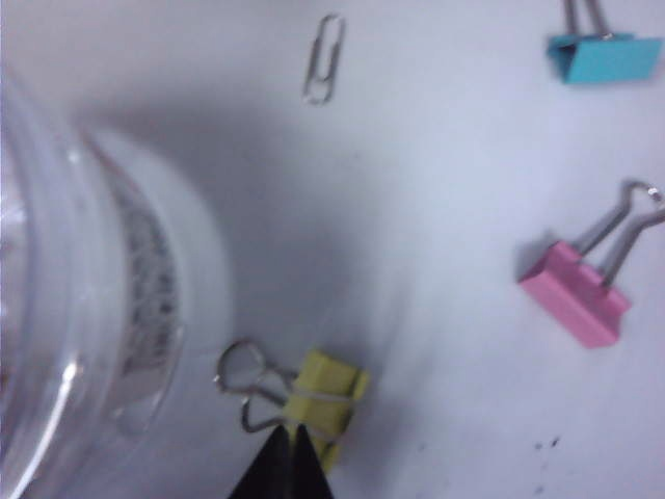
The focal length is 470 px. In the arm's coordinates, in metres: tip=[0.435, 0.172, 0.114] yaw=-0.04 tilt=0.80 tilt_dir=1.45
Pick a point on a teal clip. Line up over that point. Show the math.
Teal clip: pixel (606, 56)
Going straight down, the gripper lands at: (295, 419)
Error right in the image ≈ 0.081 m
Error up in the image ≈ 0.098 m
Image right, in the arm's axes = (cos(yaw), sin(yaw)) = (cos(-0.04), sin(-0.04)) = (0.999, -0.040)
Image up, in the arm's axes = (-sin(yaw), cos(yaw)) = (0.040, 0.999)
Move = error right × image right + error up × image up = 0.081 × (0.999, -0.040) + 0.098 × (0.040, 0.999) = (0.085, 0.095) m
New position = tip + move = (0.435, 0.172) + (0.085, 0.095) = (0.520, 0.267) m
Length of the move = √(0.085² + 0.095²) = 0.127 m
Lined up to begin with (within 0.02 m)? 0.127 ≥ 0.02, so no
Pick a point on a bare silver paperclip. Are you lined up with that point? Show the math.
Bare silver paperclip: pixel (323, 56)
Going straight down, the gripper lands at: (295, 419)
Error right in the image ≈ 0.003 m
Error up in the image ≈ 0.100 m
Image right, in the arm's axes = (cos(yaw), sin(yaw)) = (cos(-0.04), sin(-0.04)) = (0.999, -0.040)
Image up, in the arm's axes = (-sin(yaw), cos(yaw)) = (0.040, 0.999)
Move = error right × image right + error up × image up = 0.003 × (0.999, -0.040) + 0.100 × (0.040, 0.999) = (0.007, 0.100) m
New position = tip + move = (0.435, 0.172) + (0.007, 0.100) = (0.442, 0.272) m
Length of the move = √(0.007² + 0.100²) = 0.100 m
Lined up (within 0.02 m)? 0.100 ≥ 0.02, so no
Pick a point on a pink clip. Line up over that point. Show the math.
Pink clip: pixel (577, 297)
Going straight down, the gripper lands at: (295, 419)
Error right in the image ≈ 0.070 m
Error up in the image ≈ 0.032 m
Image right, in the arm's axes = (cos(yaw), sin(yaw)) = (cos(-0.04), sin(-0.04)) = (0.999, -0.040)
Image up, in the arm's axes = (-sin(yaw), cos(yaw)) = (0.040, 0.999)
Move = error right × image right + error up × image up = 0.070 × (0.999, -0.040) + 0.032 × (0.040, 0.999) = (0.071, 0.029) m
New position = tip + move = (0.435, 0.172) + (0.071, 0.029) = (0.506, 0.201) m
Length of the move = √(0.071² + 0.029²) = 0.077 m
Lined up to begin with (within 0.02 m)? 0.077 ≥ 0.02, so no
